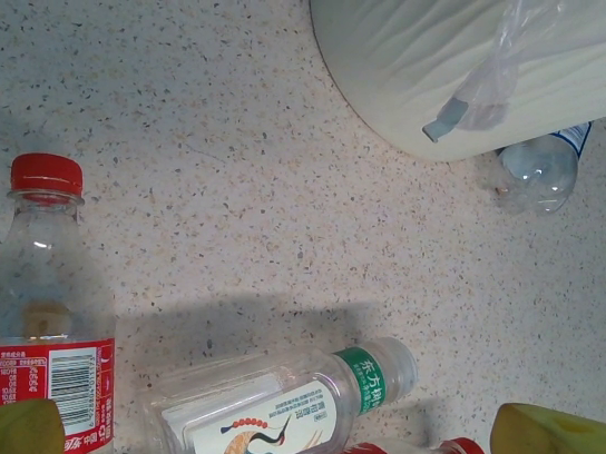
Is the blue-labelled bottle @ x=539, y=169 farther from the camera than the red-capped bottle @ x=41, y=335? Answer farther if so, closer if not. farther
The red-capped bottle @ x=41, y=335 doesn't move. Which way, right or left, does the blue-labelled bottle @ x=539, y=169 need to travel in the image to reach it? left
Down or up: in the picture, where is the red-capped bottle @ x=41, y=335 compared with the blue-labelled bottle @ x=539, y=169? down
